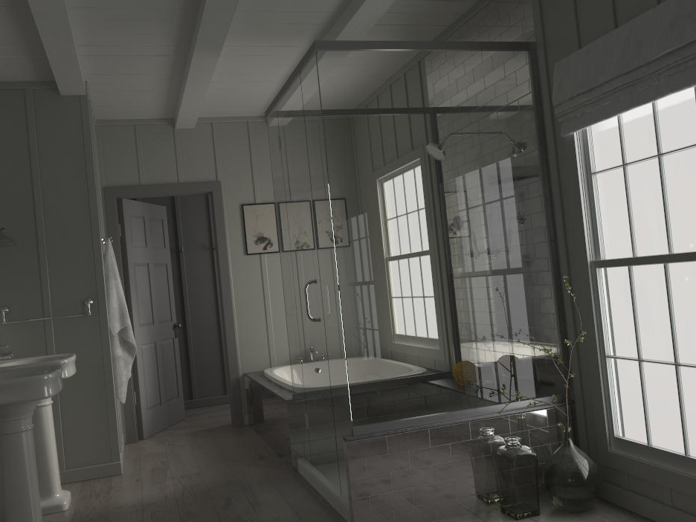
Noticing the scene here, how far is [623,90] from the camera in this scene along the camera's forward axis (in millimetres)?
2899

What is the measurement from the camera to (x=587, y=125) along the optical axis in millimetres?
3144

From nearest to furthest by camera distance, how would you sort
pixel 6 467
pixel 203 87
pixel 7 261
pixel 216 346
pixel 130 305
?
pixel 6 467 → pixel 7 261 → pixel 203 87 → pixel 130 305 → pixel 216 346

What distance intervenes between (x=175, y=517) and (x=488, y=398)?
181 centimetres

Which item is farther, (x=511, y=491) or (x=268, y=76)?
(x=268, y=76)

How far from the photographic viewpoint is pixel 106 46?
4007 mm

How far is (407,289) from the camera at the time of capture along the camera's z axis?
3255 mm

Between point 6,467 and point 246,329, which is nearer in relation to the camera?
point 6,467

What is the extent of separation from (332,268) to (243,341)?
112 inches

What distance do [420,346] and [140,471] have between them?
2.48 metres

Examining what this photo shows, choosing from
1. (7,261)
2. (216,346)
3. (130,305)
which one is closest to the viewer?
(7,261)

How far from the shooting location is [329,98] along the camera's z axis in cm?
319

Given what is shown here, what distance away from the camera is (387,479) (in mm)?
3118

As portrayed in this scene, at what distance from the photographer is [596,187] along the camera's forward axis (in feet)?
10.7

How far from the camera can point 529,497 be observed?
3.14 metres

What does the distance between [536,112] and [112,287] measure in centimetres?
306

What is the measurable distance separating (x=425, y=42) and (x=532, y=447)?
2.11 m

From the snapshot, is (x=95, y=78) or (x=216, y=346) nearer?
(x=95, y=78)

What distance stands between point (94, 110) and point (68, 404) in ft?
7.82

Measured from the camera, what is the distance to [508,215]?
3459 mm

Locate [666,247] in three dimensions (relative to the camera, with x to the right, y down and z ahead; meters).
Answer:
(1.35, -0.06, 2.87)

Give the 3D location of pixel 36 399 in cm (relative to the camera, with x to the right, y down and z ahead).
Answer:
(-143, 63, 293)

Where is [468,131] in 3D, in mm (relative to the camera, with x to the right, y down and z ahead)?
(614, -665, 3415)
